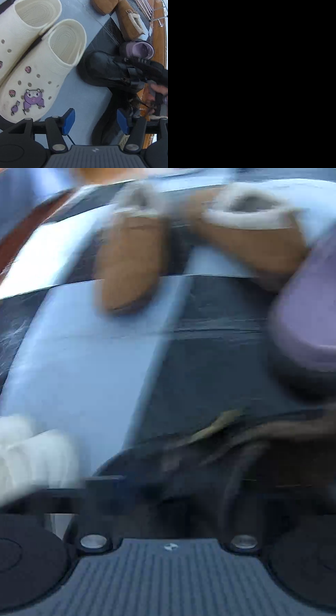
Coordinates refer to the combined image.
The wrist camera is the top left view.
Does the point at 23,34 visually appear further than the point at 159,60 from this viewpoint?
No

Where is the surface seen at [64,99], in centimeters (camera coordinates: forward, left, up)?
(31.9, 5.2, -4.0)

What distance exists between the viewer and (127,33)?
481mm

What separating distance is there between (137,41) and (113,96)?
0.266 meters

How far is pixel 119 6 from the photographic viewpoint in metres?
0.478

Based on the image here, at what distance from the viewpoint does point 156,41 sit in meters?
0.750

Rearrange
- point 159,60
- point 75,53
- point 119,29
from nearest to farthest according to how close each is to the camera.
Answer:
point 75,53 → point 119,29 → point 159,60

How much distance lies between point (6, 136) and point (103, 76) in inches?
11.35

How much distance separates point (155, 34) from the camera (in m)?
0.789

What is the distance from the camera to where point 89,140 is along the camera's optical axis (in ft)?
1.207

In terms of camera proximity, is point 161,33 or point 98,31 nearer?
point 98,31

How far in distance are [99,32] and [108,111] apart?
28.1cm

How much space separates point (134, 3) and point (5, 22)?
0.778 metres

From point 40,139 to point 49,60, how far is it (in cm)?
19.1

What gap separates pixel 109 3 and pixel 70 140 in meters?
0.482

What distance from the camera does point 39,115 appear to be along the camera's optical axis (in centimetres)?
22.7

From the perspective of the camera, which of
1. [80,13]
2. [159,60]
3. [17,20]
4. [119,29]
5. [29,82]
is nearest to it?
[17,20]

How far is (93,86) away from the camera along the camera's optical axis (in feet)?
1.263

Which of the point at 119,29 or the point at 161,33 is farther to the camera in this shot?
the point at 161,33

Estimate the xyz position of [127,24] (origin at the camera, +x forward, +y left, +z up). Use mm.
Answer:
(469, -183, 258)

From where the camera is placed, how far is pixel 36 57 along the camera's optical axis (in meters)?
0.202

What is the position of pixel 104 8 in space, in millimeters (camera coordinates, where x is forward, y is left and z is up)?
(390, -69, 273)

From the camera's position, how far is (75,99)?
13.42 inches
